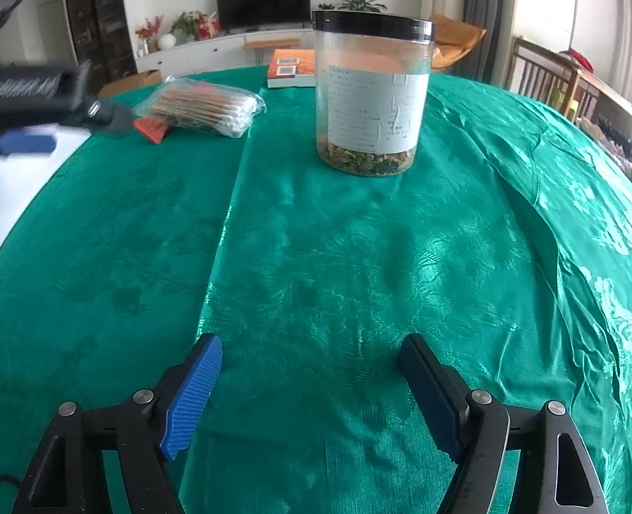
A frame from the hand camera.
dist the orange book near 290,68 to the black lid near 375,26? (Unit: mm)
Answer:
approx 282 mm
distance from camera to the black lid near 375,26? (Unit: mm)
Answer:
That's 110 mm.
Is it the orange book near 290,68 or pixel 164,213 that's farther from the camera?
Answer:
The orange book near 290,68 is farther.
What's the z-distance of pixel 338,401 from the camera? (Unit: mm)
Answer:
About 107 mm.
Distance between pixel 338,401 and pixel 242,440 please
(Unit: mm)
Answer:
roughly 42 mm
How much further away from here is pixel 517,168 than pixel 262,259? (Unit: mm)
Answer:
Pixel 517,168 sits 76 mm further back.
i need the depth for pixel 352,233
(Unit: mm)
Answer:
Looks like 168 mm.
